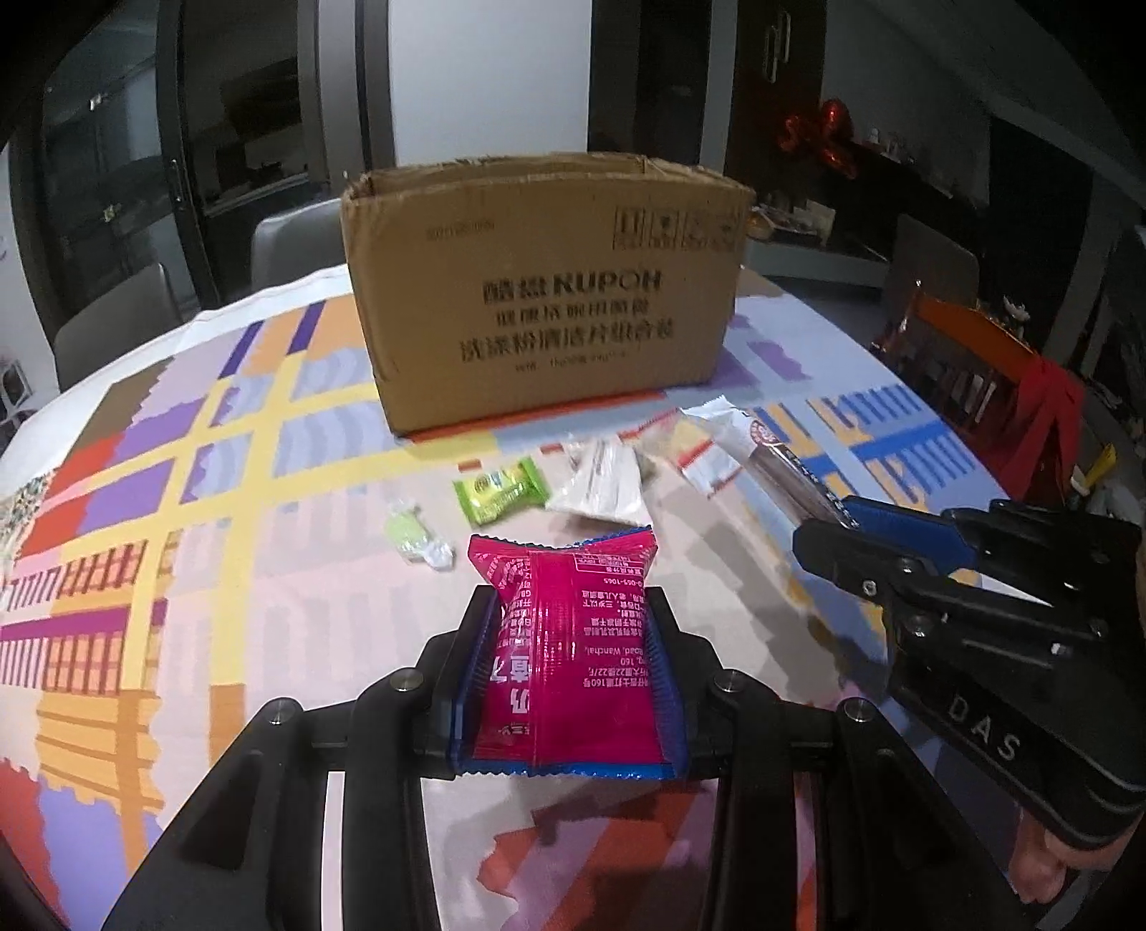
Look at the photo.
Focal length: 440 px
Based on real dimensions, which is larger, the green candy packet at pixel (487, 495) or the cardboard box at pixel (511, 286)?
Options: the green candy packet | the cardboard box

the cardboard box

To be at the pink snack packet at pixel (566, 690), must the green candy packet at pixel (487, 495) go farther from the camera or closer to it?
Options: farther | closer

closer

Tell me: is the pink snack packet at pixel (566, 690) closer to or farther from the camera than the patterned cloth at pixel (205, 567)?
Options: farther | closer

closer

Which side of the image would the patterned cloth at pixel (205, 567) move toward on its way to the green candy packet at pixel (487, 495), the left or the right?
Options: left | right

right

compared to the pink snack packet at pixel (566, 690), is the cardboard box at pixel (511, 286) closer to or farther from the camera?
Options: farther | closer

farther

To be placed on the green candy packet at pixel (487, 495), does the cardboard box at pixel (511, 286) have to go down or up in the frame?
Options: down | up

down

